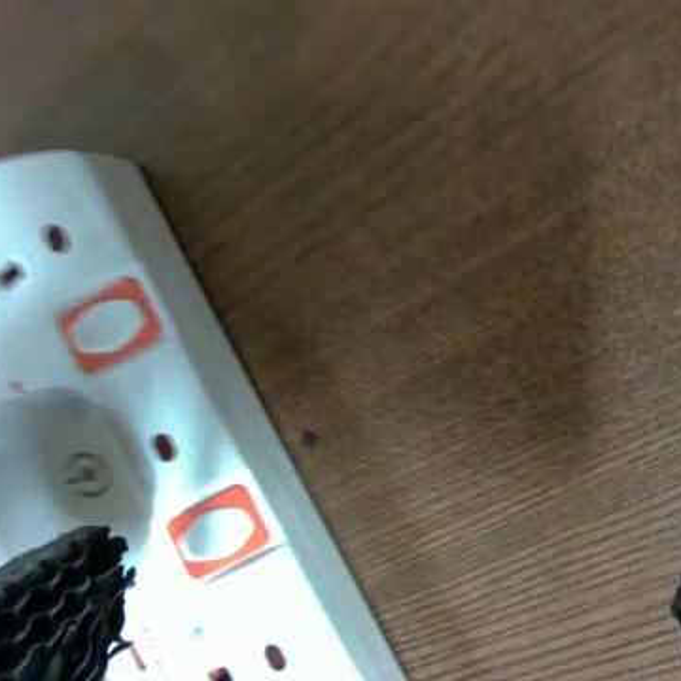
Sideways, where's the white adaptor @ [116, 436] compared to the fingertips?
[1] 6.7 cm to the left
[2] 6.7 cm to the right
[1] 6.7 cm to the left
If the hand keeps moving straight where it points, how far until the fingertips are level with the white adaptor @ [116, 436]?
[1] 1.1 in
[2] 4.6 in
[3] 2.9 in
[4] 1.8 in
[4] 1.8 in
